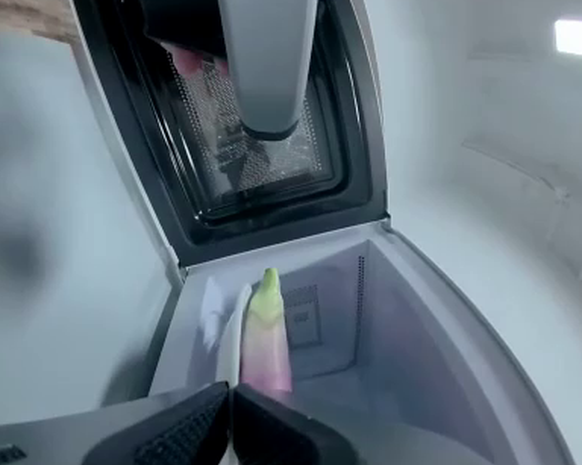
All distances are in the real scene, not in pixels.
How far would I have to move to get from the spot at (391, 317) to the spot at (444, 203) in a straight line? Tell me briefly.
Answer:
2445 mm
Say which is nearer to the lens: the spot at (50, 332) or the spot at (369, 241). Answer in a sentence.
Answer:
That's the spot at (50, 332).
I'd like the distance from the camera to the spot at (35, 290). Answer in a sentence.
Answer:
It's roughly 74 mm from the lens.
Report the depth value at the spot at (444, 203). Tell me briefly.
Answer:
Somewhere near 2178 mm.
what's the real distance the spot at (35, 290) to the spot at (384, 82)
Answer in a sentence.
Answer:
The distance is about 2684 mm.
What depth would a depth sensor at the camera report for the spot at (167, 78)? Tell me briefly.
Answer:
Approximately 178 mm.
